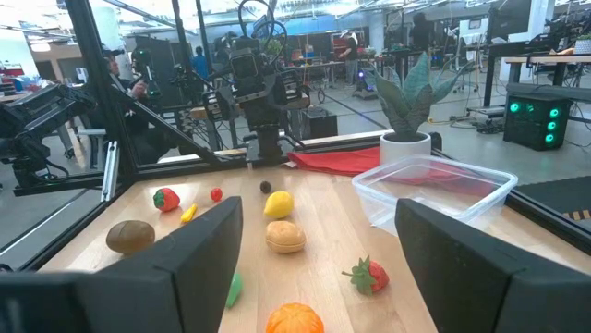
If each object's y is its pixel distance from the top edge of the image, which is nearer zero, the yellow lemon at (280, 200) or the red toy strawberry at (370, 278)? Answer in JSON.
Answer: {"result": "the yellow lemon"}
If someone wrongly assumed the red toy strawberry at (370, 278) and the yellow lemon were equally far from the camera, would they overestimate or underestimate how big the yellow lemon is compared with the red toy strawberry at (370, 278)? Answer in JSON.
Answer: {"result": "underestimate"}
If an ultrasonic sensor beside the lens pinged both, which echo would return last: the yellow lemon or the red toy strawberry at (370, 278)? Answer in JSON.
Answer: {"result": "the yellow lemon"}
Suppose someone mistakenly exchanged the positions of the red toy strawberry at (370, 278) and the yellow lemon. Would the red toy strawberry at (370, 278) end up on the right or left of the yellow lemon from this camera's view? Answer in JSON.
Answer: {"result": "left"}
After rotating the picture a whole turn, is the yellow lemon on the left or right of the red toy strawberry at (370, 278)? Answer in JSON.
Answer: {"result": "left"}
